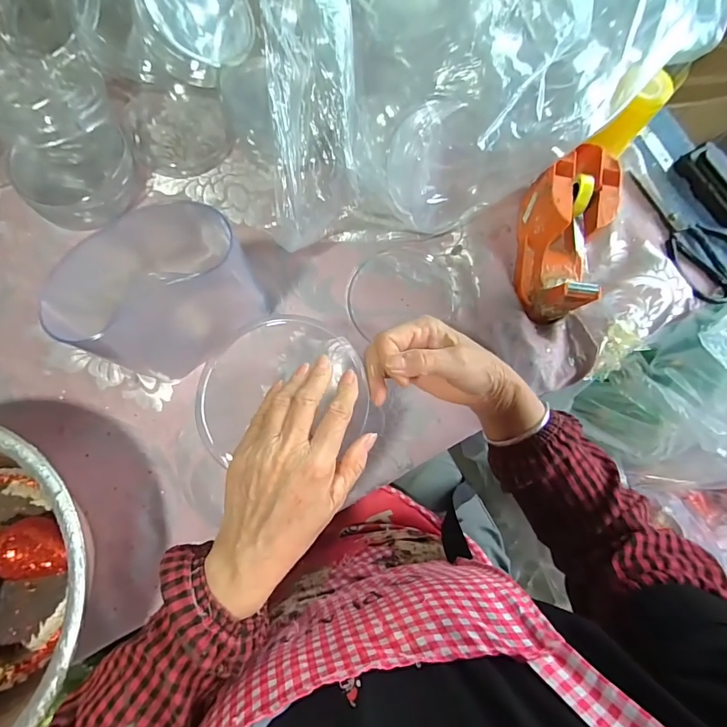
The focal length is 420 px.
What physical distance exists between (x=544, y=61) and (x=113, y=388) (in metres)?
0.536

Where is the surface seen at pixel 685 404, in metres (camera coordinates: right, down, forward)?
(0.559, 0.071, 0.723)

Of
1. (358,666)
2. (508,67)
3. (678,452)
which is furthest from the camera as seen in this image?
(678,452)

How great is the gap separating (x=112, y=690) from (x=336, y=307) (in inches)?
14.35

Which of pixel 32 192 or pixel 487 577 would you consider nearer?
pixel 487 577

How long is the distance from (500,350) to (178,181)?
1.429ft

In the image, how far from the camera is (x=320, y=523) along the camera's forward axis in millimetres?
270

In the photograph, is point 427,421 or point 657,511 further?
point 657,511

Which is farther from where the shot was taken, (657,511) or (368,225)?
(657,511)

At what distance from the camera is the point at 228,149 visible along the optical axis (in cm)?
52.5

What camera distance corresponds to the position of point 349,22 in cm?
37.2

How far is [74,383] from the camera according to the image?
45.6 cm

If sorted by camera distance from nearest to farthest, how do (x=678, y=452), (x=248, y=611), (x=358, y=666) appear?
(x=358, y=666) < (x=248, y=611) < (x=678, y=452)

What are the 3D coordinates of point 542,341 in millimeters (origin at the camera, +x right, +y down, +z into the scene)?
(194, -24, 452)

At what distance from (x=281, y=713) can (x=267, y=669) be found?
37 millimetres

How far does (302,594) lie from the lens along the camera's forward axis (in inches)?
16.11

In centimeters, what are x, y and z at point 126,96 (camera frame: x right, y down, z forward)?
(-30.2, -34.0, 52.9)

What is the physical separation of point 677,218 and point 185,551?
625 mm

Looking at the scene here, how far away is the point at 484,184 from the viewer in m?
0.475

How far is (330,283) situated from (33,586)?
1.381ft

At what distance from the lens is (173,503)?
425mm

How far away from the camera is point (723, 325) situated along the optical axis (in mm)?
695

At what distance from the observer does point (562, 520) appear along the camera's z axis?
345 millimetres
